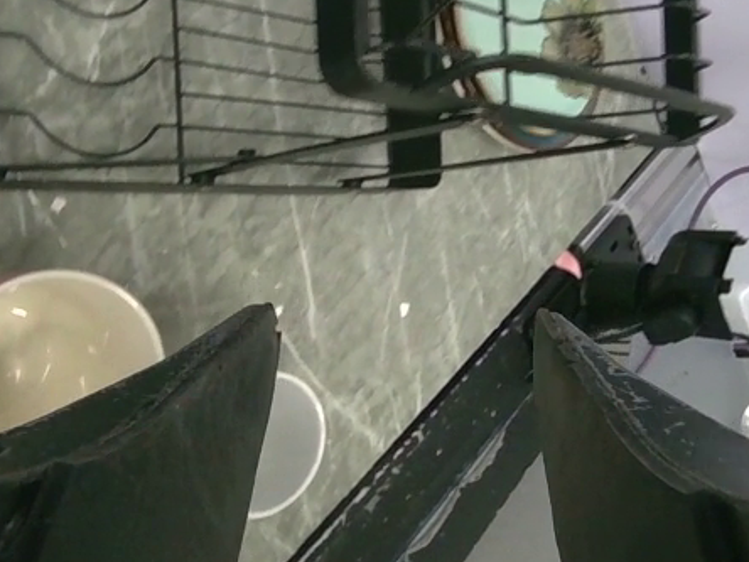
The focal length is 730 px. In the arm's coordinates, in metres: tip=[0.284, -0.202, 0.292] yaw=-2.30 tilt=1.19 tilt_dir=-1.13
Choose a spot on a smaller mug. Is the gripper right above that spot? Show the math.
Smaller mug: pixel (34, 336)
Going straight down, the gripper lands at: (14, 326)
Error right in the picture ≈ 0.009 m
Error up in the picture ≈ -0.004 m
Picture right, in the arm's axes = (cos(yaw), sin(yaw)) = (cos(-2.30), sin(-2.30)) = (-0.666, -0.746)
Picture up, in the arm's axes = (-sin(yaw), cos(yaw)) = (0.746, -0.666)
Move = error right × picture right + error up × picture up = 0.009 × (-0.666, -0.746) + (-0.004) × (0.746, -0.666) = (-0.009, -0.004) m
Target = tip + move = (0.284, -0.202) + (-0.009, -0.004) = (0.275, -0.206) m
Length of the move = √((-0.009)² + (-0.004)²) = 0.010 m
Lined up (within 0.02 m)? 0.010 < 0.02, so yes
